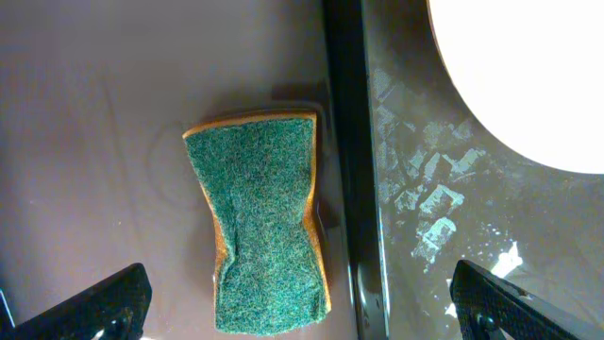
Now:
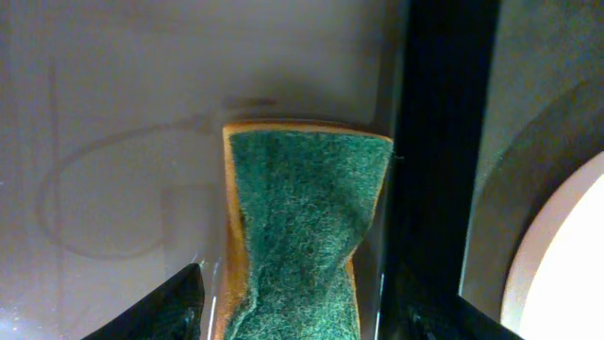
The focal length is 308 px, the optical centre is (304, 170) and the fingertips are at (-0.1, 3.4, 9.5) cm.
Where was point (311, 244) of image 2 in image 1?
[258, 208]
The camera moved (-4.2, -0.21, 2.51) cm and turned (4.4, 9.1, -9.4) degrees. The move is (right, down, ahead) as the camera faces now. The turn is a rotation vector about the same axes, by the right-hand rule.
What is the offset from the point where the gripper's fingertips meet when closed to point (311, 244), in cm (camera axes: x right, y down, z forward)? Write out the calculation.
Match in image 1: (258, 208)
Lens distortion: small
With the camera's turn undone = (258, 208) rotated by (-4.4, -9.1, 9.4) degrees = (198, 222)
Disparity in x = 198 − 311 = -113 px
Pixels from centre = 198 − 304 = -106 px
Depth = (focal length × move right − pixels from centre × move ahead) ÷ disparity = (308 × (-4.2) − (-106) × 2.51) ÷ (-113) = (-1293.6 − (-266.06)) ÷ (-113) = -1027.54 ÷ (-113) = 9.1 cm
Right of the camera = (x − centre x) × depth ÷ focal length = (311 − 304) × 9.1 ÷ 308 = 0.2 cm
Down from the camera = (y − centre y) × depth ÷ focal length = (244 − 170) × 9.1 ÷ 308 = 2.2 cm
Offset = (right, down, depth) − fingertips = (0.2, 2.2, 9.1) − (-0.1, 3.4, 9.5) = (0.3, -1.2, -0.4) cm
Between the fingers? maybe
